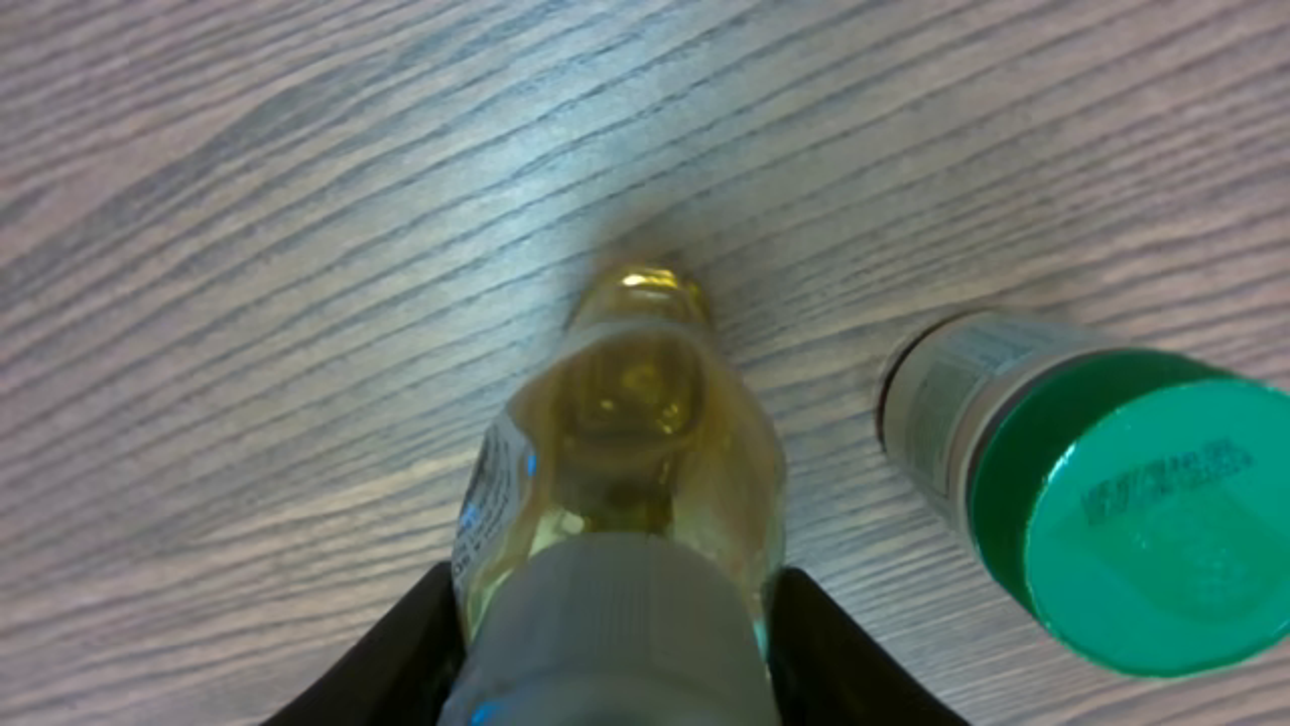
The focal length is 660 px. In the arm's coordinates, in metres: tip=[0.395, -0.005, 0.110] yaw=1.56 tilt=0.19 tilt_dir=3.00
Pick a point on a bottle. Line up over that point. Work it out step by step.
Bottle: at (629, 603)
Spot straight below the gripper: (631, 384)
Offset right in the picture ≈ -0.001 m
Offset up in the picture ≈ 0.015 m, ignoring height (the point only appears below the landing spot because of the viewpoint)
Picture right, in the arm's axes = (cos(yaw), sin(yaw)) = (cos(1.56), sin(1.56)) = (0.011, 1.000)
Picture up, in the arm's axes = (-sin(yaw), cos(yaw)) = (-1.000, 0.011)
Move = offset right × picture right + offset up × picture up = -0.001 × (0.011, 1.000) + 0.015 × (-1.000, 0.011) = (-0.015, -0.001) m
New position = tip + move = (0.395, -0.005) + (-0.015, -0.001) = (0.380, -0.006) m
Distance to move = √((-0.015)² + (-0.001)²) = 0.015 m
Lined up before moving (within 0.02 m)? 0.015 < 0.02, so yes
